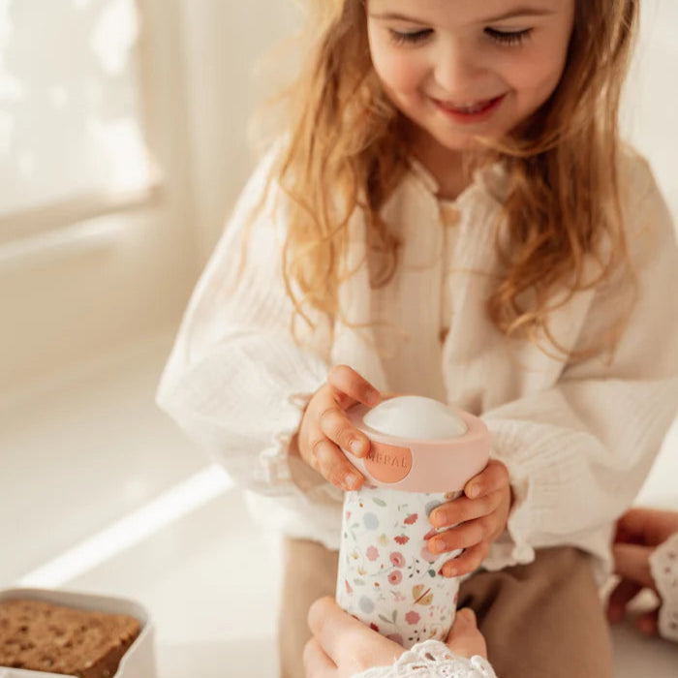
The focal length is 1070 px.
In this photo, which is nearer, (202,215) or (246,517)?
(246,517)

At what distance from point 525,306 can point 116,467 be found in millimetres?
613

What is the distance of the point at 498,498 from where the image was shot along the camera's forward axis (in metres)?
0.79

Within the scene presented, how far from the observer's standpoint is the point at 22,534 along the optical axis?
120 cm

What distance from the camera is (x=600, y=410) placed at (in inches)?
38.0

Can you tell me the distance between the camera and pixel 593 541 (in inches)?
38.3

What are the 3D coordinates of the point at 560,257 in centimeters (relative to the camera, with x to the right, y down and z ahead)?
(20, -8, 98)

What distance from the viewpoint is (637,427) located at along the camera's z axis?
0.95 m

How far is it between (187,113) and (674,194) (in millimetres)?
833

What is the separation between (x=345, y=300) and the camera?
992 mm

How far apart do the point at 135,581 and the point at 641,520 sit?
1.73 feet

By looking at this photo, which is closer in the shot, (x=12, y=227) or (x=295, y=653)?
(x=295, y=653)

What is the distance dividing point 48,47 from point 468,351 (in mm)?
811

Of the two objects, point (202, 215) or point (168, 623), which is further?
point (202, 215)

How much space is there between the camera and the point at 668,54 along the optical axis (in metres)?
1.33

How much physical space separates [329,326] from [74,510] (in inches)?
17.3

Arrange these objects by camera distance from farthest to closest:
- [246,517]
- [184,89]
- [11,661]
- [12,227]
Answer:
1. [184,89]
2. [12,227]
3. [246,517]
4. [11,661]

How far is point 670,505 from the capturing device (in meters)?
1.18

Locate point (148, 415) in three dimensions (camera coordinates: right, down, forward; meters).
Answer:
(-0.27, 0.11, 1.53)

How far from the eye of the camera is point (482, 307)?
1003 mm

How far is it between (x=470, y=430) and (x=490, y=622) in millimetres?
248

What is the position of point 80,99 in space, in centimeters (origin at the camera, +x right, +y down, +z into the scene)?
(-37, -35, 154)

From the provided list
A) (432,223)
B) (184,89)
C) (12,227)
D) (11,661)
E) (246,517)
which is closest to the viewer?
(11,661)
